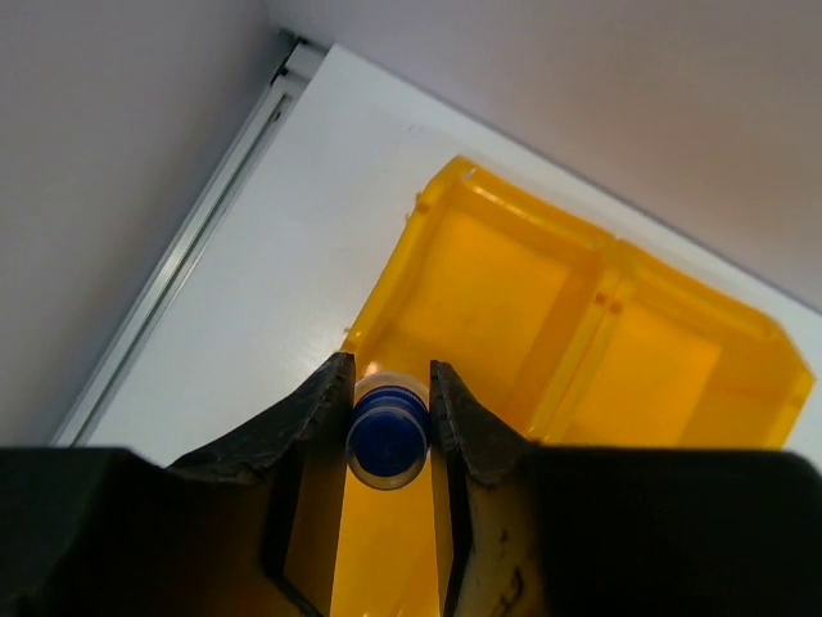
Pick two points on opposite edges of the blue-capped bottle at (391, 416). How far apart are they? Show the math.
Real span ≈ 2.8 cm
Endpoints: (380, 489), (398, 373)
Span in pixels = √((398 - 380)² + (489 - 373)²) = 117 px
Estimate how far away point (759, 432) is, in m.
0.28
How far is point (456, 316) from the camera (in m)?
0.35
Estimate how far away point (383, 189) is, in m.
0.36
